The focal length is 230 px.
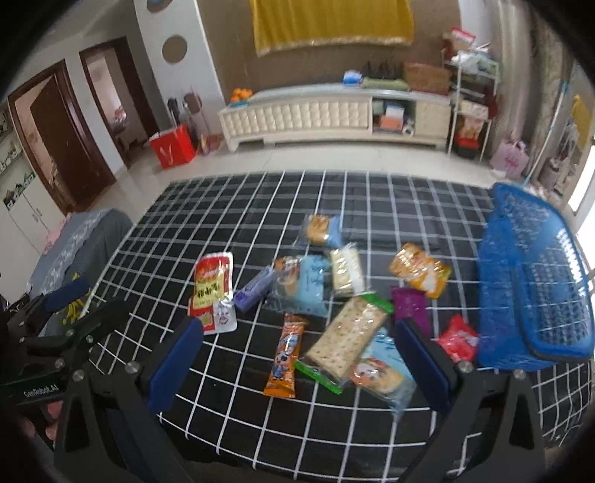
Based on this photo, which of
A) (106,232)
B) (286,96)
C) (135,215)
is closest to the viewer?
(106,232)

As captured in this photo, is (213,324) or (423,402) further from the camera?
(213,324)

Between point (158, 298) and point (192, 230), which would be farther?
point (192, 230)

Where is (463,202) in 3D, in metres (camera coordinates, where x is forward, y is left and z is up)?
(0.396, -0.361, 0.110)

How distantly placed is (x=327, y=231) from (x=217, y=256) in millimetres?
193

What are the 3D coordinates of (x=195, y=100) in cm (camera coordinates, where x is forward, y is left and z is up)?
(163.7, 98.5, 144.8)

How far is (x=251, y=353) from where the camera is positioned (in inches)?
11.09

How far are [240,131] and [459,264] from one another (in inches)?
69.96

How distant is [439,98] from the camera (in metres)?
1.063

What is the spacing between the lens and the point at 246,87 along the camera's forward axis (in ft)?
5.203

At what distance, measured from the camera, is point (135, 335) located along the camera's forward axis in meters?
0.314

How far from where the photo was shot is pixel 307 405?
228 millimetres

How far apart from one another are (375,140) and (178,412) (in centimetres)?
183.8

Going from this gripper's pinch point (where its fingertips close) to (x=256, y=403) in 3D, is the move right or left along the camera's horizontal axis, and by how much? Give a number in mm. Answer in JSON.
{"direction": "left", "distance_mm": 54}

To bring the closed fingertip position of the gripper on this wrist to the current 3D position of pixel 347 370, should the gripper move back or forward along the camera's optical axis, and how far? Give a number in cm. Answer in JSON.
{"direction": "forward", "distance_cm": 10.8}

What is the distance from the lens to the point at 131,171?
7.427 feet

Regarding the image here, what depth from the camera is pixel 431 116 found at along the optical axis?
118.8 cm

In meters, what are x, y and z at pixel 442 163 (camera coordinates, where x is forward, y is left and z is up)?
(1.251, -0.988, 0.614)

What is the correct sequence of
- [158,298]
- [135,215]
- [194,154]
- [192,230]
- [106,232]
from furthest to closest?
[194,154] → [135,215] → [106,232] → [192,230] → [158,298]

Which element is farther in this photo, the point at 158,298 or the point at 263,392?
the point at 158,298

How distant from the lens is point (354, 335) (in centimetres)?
26.5

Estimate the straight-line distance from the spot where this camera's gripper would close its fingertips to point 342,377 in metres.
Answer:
0.159

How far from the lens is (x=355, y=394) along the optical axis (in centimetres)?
22.7

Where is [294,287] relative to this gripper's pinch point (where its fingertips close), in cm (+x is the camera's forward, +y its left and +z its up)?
(16.9, 0.7, -0.9)

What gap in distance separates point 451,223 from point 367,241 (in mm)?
183

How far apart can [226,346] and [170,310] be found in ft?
0.441

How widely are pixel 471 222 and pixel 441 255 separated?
13.1 cm
